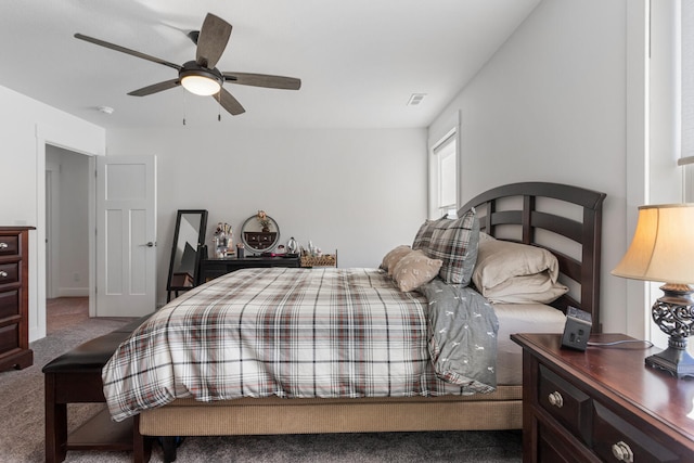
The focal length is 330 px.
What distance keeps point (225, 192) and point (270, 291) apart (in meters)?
2.95

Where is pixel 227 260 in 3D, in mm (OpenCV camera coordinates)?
(-1466, 358, 4094)

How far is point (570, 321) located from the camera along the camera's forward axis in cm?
118

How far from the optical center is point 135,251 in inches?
169

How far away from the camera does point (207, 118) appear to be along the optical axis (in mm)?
4094

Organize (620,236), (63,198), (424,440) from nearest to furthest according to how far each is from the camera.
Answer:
(620,236)
(424,440)
(63,198)

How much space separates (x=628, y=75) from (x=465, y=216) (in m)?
0.94

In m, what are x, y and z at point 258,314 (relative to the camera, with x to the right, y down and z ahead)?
(-0.41, 0.38, 1.54)

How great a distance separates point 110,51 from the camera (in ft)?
8.27

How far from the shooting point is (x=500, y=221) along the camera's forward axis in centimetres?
250

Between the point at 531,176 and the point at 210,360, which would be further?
the point at 531,176

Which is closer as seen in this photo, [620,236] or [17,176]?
[620,236]

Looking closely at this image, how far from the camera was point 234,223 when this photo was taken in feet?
14.9

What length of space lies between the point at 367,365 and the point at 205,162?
3.93 meters

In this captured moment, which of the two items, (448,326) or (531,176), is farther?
(531,176)

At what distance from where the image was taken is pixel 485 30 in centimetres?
228

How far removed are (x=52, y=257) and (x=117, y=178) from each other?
238 cm

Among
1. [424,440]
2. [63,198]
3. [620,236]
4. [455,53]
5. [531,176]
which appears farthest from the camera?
[63,198]

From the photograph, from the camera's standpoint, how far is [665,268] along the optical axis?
904 millimetres

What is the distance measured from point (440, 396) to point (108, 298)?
4.38m

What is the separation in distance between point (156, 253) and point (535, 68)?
457 cm

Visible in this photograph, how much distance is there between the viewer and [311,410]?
1.59m

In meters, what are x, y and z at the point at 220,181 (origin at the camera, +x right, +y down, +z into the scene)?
(-1.71, -0.68, 4.53)
